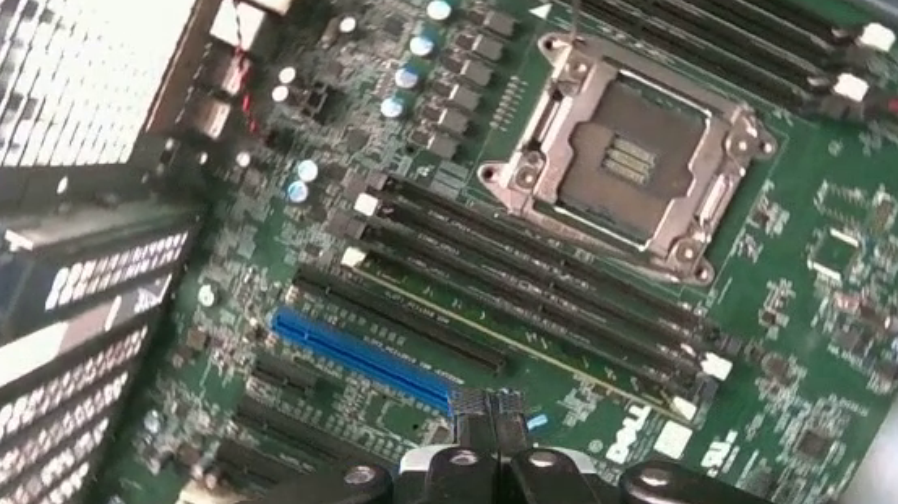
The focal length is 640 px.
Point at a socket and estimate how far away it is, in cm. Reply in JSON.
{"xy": [634, 161], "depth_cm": 25.3}
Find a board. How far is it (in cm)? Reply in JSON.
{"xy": [837, 286], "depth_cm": 25.7}
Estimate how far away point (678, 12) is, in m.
0.25
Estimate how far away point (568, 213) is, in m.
0.25
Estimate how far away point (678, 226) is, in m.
0.25
